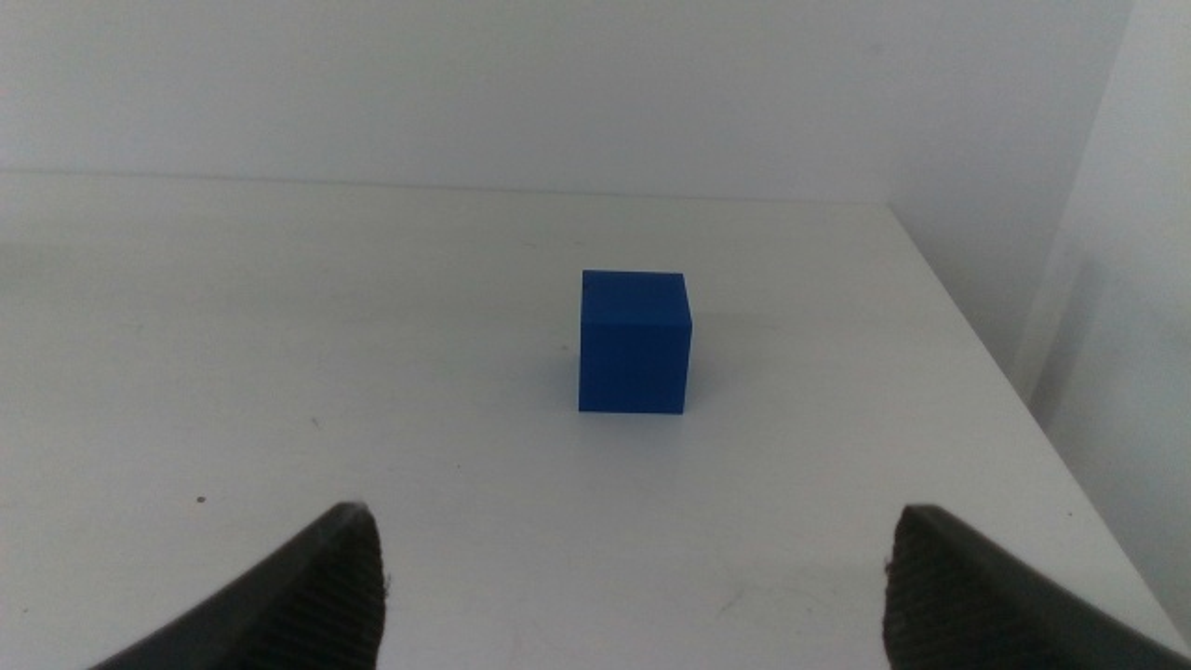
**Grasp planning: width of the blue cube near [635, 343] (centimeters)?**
5.0 cm

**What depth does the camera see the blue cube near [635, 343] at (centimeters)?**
38.0 cm

